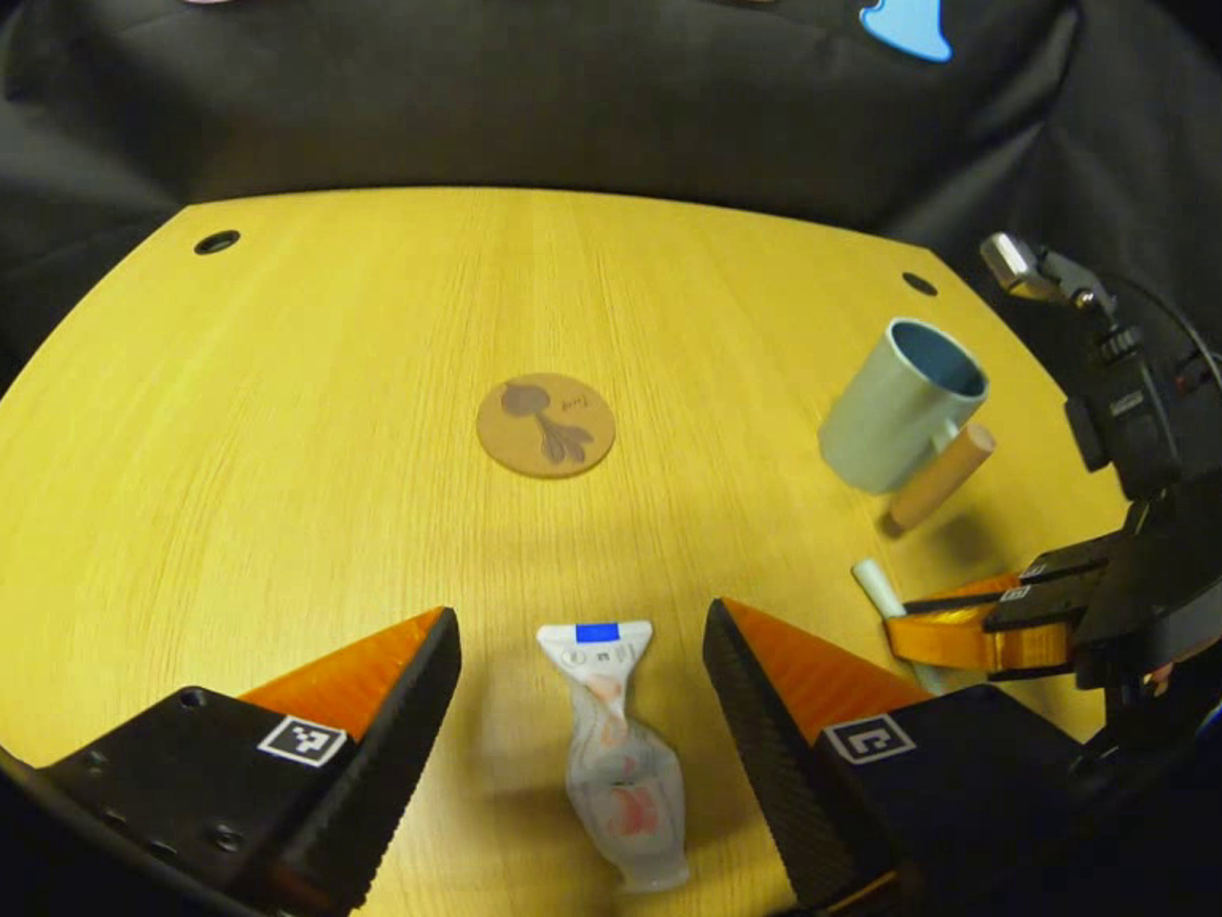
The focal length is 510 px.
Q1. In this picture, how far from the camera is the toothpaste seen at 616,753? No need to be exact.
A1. 15 cm.

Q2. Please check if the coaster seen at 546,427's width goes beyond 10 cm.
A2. No.

